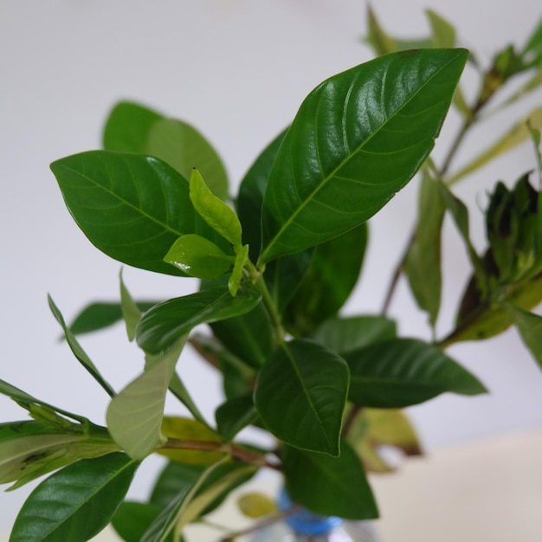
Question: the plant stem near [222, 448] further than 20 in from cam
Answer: No

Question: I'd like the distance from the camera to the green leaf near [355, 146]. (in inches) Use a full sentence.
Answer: The green leaf near [355, 146] is at a depth of 11.4 in.

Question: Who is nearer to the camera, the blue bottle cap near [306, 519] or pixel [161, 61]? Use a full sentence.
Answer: The nearer to the camera, of the blue bottle cap near [306, 519] and pixel [161, 61], is the blue bottle cap near [306, 519].

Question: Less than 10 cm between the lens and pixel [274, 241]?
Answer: No

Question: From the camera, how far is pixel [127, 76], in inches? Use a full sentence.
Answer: Seen from the camera, pixel [127, 76] lies at a depth of 25.0 in.

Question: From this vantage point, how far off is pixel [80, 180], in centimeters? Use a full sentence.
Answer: Pixel [80, 180] has a depth from the camera of 29.6 cm.

